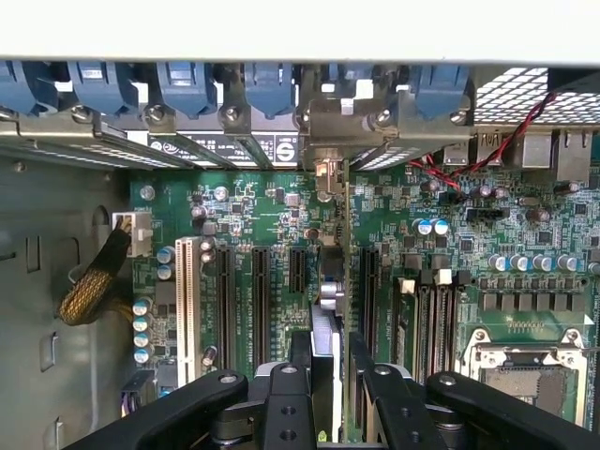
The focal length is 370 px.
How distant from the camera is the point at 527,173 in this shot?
0.20 m

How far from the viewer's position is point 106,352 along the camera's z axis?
0.20 metres

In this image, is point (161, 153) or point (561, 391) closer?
point (161, 153)

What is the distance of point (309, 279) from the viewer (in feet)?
0.70

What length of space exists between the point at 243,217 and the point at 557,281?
18.7cm

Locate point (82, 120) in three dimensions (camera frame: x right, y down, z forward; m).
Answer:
(-0.058, -0.029, 0.098)

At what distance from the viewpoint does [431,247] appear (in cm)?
21.2

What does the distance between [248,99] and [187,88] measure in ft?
0.05

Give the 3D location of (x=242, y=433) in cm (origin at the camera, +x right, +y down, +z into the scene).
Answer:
(-1.5, 5.3, 9.5)

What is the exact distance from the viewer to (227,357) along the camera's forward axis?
21.3 centimetres

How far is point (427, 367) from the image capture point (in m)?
0.21

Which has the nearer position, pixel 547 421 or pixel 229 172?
pixel 547 421

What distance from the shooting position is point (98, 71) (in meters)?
0.08

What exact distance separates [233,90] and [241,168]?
111mm

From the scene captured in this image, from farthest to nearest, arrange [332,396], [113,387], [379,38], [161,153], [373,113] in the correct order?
[113,387], [161,153], [332,396], [373,113], [379,38]

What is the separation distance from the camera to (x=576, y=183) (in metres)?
0.20

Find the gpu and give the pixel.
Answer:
(325, 295)

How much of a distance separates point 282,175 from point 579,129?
5.93 inches
